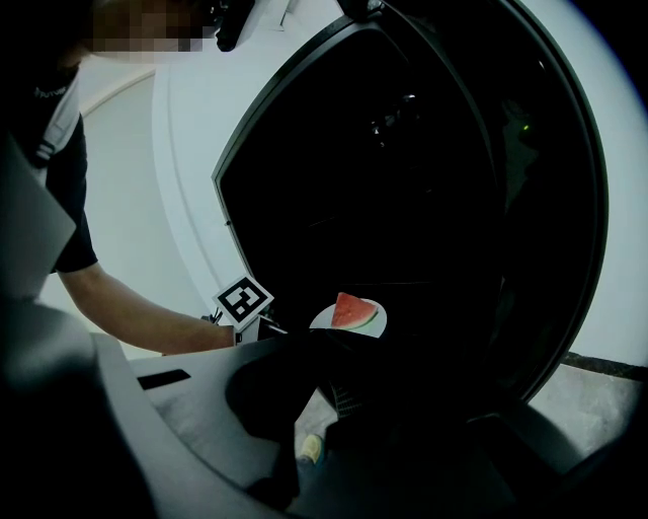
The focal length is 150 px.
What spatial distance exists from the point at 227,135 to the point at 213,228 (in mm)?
444

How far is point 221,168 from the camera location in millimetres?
217

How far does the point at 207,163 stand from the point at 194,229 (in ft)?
0.969

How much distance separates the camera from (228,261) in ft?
1.935

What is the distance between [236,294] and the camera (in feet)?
0.650

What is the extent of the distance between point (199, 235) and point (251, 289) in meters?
0.545

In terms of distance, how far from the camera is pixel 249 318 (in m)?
0.180

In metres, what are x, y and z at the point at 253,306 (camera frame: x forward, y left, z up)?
(0.193, 0.099, -0.068)

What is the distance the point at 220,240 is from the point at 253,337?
1.840ft

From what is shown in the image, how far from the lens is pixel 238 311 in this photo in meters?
0.183

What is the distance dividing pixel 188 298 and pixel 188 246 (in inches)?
8.89

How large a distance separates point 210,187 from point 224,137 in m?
0.252

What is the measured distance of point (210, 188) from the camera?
52.7cm

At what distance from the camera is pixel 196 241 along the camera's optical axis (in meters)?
0.528

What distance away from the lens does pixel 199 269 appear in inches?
21.27

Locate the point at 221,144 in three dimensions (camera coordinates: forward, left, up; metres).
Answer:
(0.516, 0.472, 0.511)

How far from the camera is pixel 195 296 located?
537 millimetres

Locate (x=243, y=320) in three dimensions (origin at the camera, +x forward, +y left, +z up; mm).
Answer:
(176, 107, -82)
